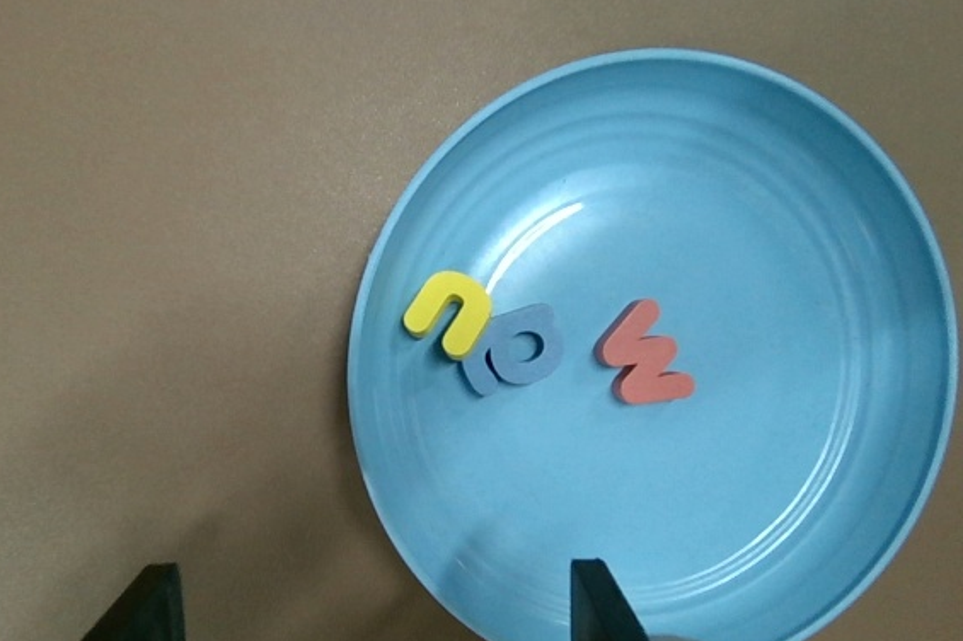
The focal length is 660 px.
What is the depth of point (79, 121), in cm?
20.3
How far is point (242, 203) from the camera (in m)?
0.209
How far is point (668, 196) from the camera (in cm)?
22.0
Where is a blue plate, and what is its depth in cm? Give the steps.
Pixel: (687, 181)
Opposite edges: (640, 52), (663, 633)
Apparent size = √((663 - 640)² + (633 - 52)²) = 581 px
Physical size ≈ 18.6 cm
Distance from the camera = focal length × physical size / apparent size = 660 × 18.6 / 581 = 21.1 cm
